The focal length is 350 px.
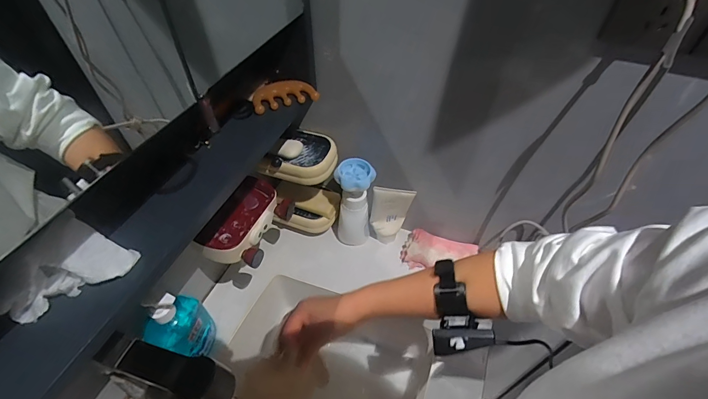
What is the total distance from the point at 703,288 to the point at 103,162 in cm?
72.9

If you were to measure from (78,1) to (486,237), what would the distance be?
34.17 inches

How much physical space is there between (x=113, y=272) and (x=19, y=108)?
0.382 metres

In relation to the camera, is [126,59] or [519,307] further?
[126,59]

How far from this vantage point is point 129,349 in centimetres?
35.8

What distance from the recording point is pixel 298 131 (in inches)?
26.46

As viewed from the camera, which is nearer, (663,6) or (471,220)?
(663,6)

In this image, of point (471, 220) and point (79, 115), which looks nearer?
point (79, 115)

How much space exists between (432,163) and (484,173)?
94 millimetres

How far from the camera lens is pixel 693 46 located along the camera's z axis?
0.372 meters

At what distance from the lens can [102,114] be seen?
3.061ft

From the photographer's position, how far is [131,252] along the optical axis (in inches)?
13.69

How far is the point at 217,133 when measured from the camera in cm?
48.8

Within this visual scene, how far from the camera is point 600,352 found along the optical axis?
10.52 inches

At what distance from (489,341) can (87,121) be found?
0.682 m

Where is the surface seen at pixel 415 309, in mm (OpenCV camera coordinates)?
(77, 136, 439)

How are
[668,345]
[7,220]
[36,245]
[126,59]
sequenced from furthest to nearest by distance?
[126,59] → [7,220] → [36,245] → [668,345]

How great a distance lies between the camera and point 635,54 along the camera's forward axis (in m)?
0.391

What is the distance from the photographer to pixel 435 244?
0.721 m

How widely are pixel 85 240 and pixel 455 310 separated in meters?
0.393

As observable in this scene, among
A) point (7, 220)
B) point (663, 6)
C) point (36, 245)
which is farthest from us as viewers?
point (7, 220)

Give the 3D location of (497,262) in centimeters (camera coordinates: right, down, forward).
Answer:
(16.5, 7.3, 40.8)

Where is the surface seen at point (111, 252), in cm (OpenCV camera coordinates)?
(-22.8, 5.0, 33.4)
